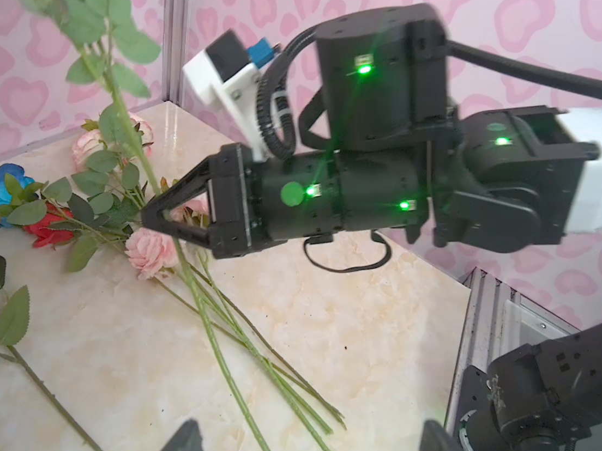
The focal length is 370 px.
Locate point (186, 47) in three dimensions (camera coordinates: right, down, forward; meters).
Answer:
(-0.237, -0.345, 0.770)

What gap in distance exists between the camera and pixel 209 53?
9.96 inches

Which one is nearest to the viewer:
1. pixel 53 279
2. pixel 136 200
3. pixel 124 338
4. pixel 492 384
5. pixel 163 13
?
pixel 492 384

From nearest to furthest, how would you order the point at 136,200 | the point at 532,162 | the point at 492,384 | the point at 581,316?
the point at 532,162
the point at 492,384
the point at 136,200
the point at 581,316

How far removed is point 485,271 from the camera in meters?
0.690

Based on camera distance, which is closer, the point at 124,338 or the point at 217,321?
the point at 124,338

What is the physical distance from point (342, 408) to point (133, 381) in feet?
0.771

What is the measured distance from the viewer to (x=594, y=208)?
193 millimetres

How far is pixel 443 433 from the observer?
0.083 meters

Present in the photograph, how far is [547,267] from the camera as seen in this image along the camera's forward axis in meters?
0.633

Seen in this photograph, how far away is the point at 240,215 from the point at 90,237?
329 mm

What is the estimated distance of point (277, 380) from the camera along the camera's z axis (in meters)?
0.424

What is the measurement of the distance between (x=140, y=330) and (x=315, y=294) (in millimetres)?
235

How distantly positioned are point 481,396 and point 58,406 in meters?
0.494

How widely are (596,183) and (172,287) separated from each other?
0.445 metres

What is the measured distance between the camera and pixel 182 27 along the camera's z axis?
0.738 meters

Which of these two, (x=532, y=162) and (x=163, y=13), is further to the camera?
(x=163, y=13)

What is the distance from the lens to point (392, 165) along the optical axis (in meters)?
0.219

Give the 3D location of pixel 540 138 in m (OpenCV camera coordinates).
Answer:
(0.138, -0.047, 0.209)

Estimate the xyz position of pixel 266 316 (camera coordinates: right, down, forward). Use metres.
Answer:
(-0.046, 0.114, 0.490)

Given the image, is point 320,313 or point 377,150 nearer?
point 377,150

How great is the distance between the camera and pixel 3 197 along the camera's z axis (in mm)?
444

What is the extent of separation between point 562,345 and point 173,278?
0.448m
